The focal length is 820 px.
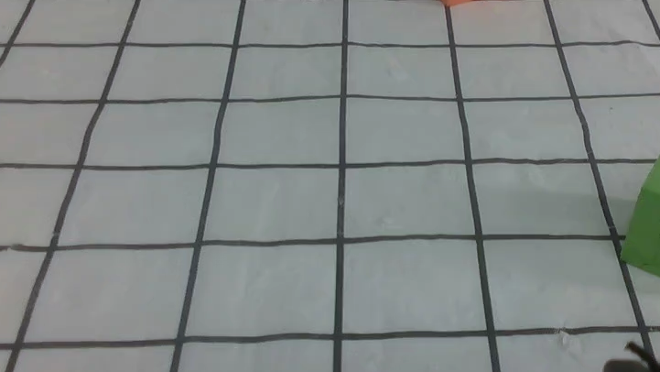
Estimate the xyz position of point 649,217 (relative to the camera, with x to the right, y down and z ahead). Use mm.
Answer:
(101, 10, 253)

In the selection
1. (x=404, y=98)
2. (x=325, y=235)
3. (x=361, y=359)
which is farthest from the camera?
(x=404, y=98)

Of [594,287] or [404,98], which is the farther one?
[404,98]

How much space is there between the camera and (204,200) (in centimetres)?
29.7

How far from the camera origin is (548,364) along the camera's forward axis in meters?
0.239

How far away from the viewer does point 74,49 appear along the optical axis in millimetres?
369

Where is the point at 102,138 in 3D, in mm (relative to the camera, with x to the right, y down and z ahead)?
(-86, -18, 324)

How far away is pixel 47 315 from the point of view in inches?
10.28

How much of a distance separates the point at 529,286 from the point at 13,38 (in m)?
0.250

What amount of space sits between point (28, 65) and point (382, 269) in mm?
185

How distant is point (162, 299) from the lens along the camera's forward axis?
26.4 centimetres

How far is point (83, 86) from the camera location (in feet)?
1.146

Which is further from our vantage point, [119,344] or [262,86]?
[262,86]

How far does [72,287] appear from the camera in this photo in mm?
269

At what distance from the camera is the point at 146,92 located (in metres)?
0.346

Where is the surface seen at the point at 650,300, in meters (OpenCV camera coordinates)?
(0.102, 0.036, 0.256)

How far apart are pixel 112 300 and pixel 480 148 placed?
0.143 metres

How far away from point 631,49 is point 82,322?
10.01 inches

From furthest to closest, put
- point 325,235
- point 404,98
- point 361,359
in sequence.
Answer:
point 404,98 > point 325,235 > point 361,359

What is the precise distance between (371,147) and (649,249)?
110 millimetres

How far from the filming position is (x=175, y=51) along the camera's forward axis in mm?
367

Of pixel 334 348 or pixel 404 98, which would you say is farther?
pixel 404 98

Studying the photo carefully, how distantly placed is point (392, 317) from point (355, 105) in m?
0.109
